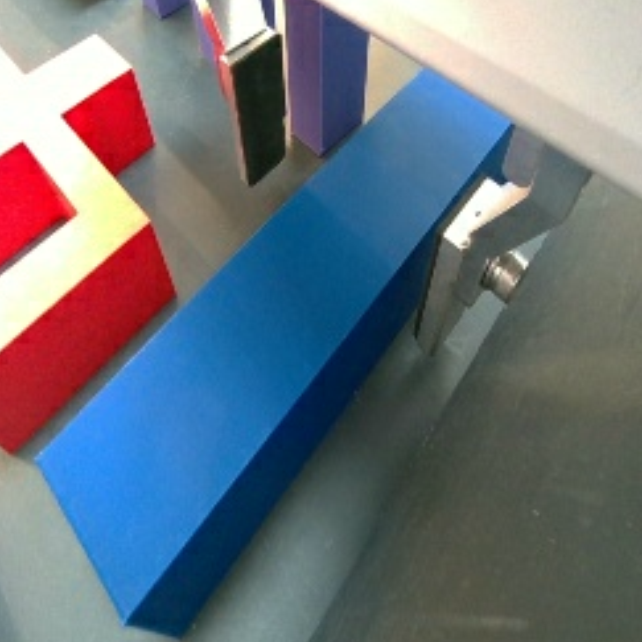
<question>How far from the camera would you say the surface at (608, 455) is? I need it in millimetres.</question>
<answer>approximately 82 mm</answer>
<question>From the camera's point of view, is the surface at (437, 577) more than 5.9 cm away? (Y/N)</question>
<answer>Y</answer>
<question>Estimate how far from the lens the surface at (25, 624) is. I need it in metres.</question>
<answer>approximately 0.110 m</answer>
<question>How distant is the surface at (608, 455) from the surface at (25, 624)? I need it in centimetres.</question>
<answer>approximately 14.7 cm</answer>
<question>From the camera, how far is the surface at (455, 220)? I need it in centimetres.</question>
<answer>approximately 11.3 cm</answer>
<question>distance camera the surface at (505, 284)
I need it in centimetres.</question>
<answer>approximately 11.8 cm</answer>
